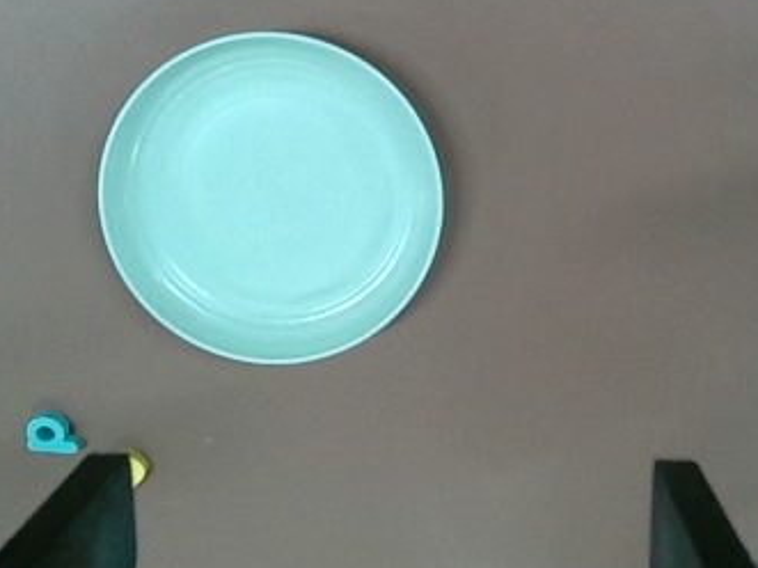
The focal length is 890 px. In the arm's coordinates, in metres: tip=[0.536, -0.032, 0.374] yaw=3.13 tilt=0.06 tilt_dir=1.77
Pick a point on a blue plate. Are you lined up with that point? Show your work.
Blue plate: pixel (266, 182)
Where the gripper would land: (425, 152)
Offset right in the image ≈ -0.096 m
Offset up in the image ≈ -0.020 m
Image right, in the arm's axes = (cos(yaw), sin(yaw)) = (cos(3.13), sin(3.13)) = (-1.000, 0.012)
Image up, in the arm's axes = (-sin(yaw), cos(yaw)) = (-0.012, -1.000)
Move = offset right · image right + offset up · image up = -0.096 · (-1.000, 0.012) + (-0.020) · (-0.012, -1.000) = (0.096, 0.019) m
Goal = tip + move = (0.536, -0.032) + (0.096, 0.019) = (0.632, -0.013) m
Distance to move = √(0.096² + 0.019²) = 0.098 m
Lined up (within 0.02 m)? 0.098 ≥ 0.02, so no
